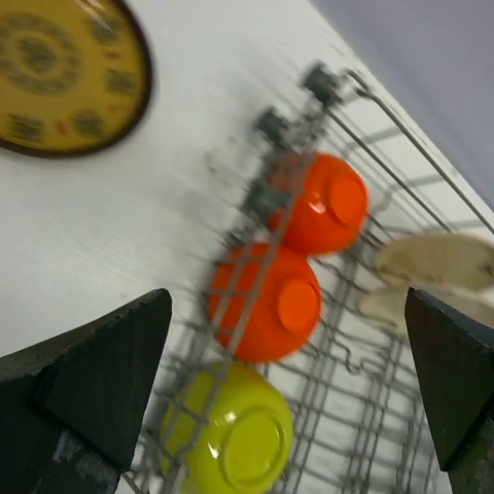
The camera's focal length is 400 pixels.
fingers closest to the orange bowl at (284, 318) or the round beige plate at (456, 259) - The orange bowl.
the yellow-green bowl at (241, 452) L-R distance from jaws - 1.6 inches left.
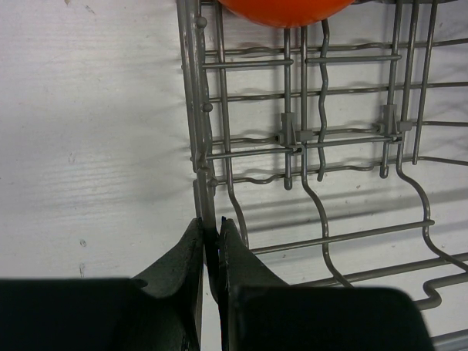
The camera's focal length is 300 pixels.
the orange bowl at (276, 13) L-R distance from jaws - 1.4 inches right.
